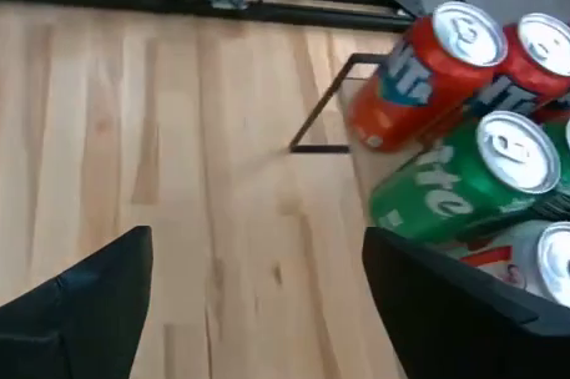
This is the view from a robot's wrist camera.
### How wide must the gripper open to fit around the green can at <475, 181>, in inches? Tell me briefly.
To fit around the green can at <475, 181>, the fingers should spread 2.4 in.

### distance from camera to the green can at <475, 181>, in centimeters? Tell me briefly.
From the lens, the green can at <475, 181> is about 23.5 cm away.

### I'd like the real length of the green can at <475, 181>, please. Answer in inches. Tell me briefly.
The estimated length of the green can at <475, 181> is 5.0 in.

